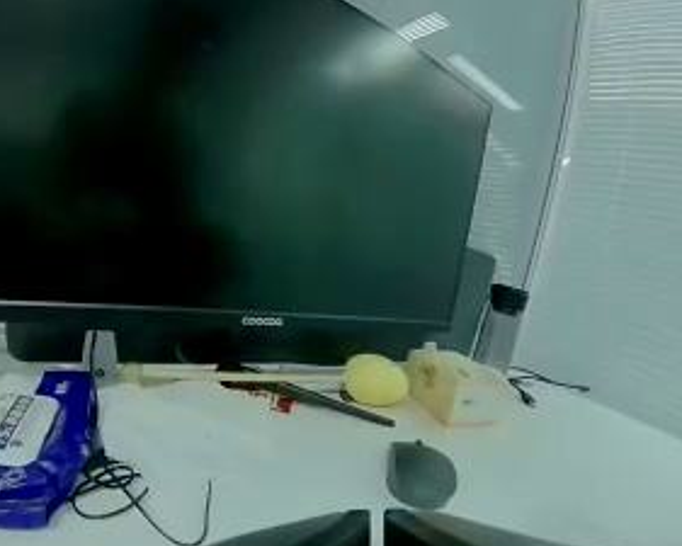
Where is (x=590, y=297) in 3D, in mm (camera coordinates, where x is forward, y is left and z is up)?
(777, -606, -42)

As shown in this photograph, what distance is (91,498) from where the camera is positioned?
0.653 ft

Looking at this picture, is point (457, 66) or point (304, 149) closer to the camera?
point (304, 149)

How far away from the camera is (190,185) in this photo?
308mm

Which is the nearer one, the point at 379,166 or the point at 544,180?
the point at 379,166

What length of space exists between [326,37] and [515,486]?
0.51 m

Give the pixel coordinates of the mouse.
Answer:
(425,474)

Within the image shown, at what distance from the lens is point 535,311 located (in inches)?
35.10

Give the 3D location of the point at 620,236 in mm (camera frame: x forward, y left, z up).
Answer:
(745, -661, 110)

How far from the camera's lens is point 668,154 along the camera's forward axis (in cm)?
67.2

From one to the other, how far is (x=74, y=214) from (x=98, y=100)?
90mm

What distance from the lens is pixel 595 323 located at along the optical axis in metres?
0.75

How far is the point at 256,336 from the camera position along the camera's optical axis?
0.49m

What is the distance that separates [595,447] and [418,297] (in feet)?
1.19

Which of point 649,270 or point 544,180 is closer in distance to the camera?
point 649,270

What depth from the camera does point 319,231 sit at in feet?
1.27

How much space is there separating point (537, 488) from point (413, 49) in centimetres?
53.3

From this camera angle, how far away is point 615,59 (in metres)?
0.80
